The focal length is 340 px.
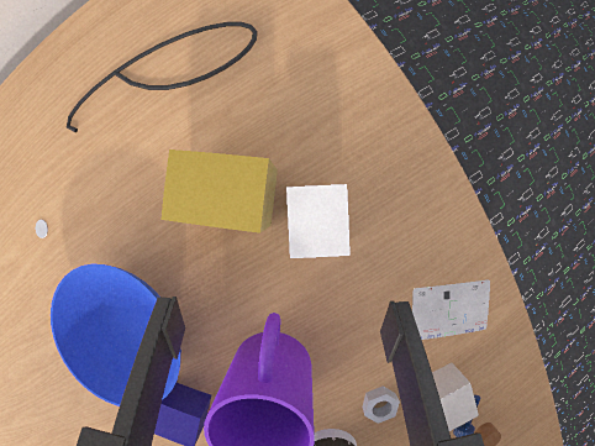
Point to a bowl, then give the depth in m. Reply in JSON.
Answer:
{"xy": [103, 328], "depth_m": 0.303}

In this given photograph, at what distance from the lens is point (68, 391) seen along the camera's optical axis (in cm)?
31.6

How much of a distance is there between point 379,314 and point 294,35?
10.96 inches

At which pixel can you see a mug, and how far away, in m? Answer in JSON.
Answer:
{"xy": [263, 423], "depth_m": 0.260}

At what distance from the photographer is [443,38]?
3.143ft

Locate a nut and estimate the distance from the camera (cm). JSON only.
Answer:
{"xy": [383, 410], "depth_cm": 30.1}

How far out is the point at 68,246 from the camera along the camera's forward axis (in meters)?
0.304

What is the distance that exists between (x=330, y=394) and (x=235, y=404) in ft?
0.324

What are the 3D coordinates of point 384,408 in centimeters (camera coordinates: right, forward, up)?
(9.0, 30.3, -19.2)

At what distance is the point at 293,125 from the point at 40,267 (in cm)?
32.7

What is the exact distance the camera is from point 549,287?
1001 mm

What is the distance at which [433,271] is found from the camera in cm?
29.8

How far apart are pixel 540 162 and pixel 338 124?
1.088 metres

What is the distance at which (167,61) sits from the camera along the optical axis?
11.46 inches

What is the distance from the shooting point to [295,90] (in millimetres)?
291

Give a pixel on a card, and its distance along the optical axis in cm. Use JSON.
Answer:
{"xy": [451, 309], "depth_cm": 30.0}

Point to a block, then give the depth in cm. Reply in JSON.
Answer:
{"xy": [317, 221], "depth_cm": 23.6}

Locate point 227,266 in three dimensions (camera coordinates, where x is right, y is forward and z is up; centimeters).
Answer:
(-6.4, 30.2, -4.0)

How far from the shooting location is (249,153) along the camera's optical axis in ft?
0.969
